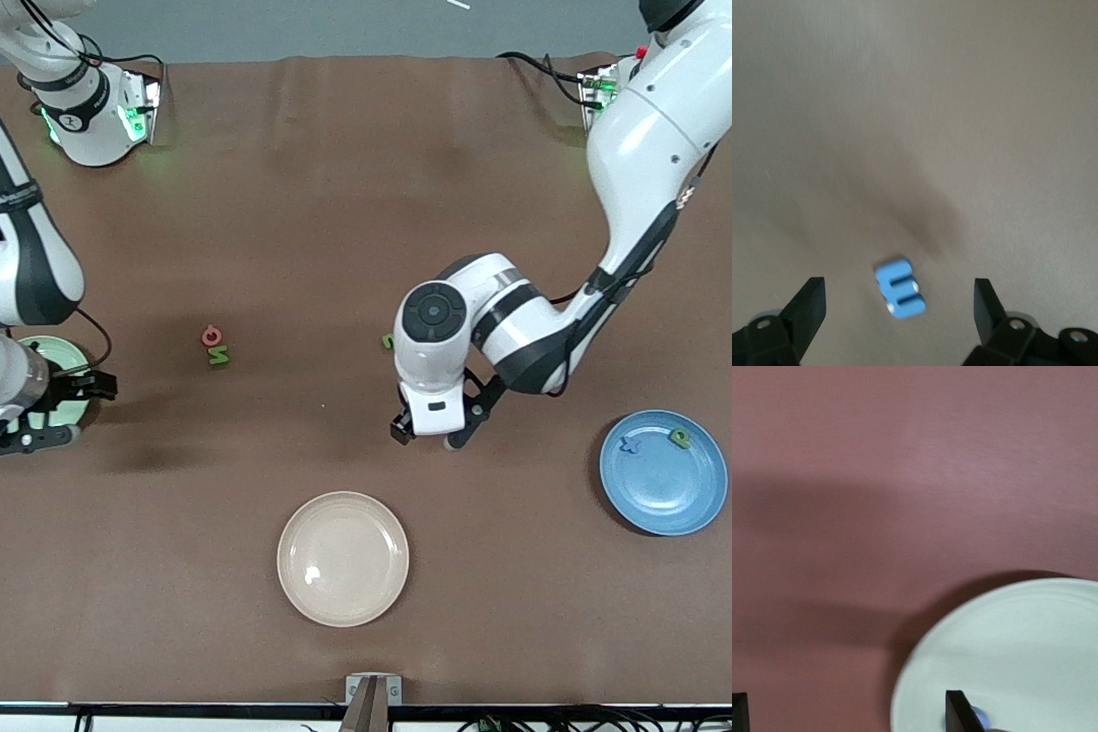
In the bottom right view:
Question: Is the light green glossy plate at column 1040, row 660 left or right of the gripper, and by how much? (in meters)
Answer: Right by 0.132 metres.

